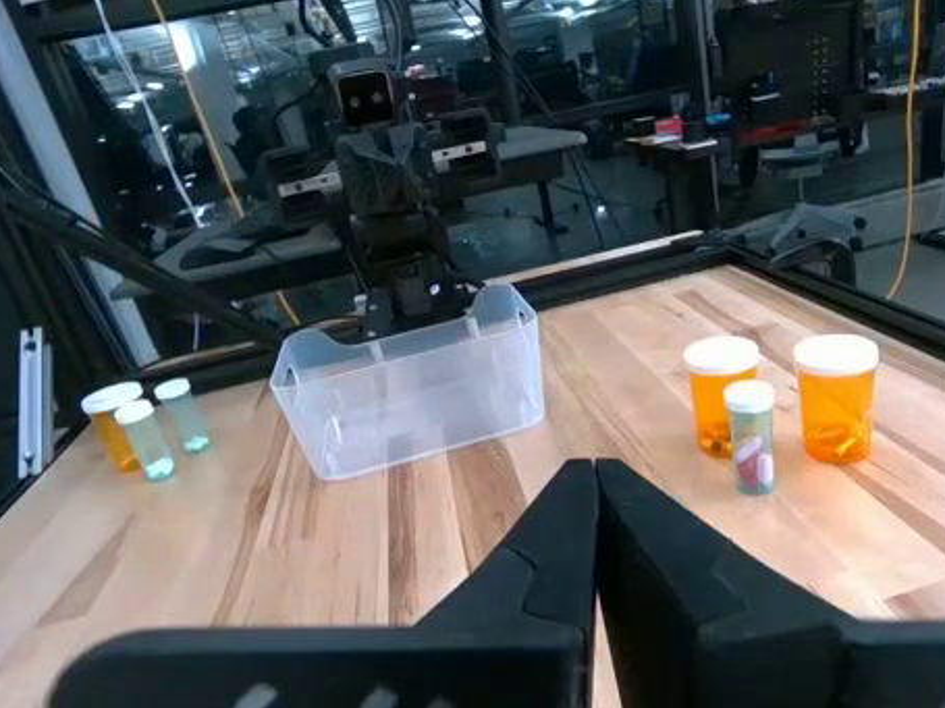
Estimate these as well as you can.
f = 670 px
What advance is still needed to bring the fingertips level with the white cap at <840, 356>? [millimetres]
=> 262 millimetres
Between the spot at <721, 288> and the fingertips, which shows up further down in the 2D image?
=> The fingertips
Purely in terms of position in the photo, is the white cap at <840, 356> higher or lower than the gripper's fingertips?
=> Higher
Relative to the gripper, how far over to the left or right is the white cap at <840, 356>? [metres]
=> Right 0.159 metres
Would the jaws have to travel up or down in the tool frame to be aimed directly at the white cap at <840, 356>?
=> Down
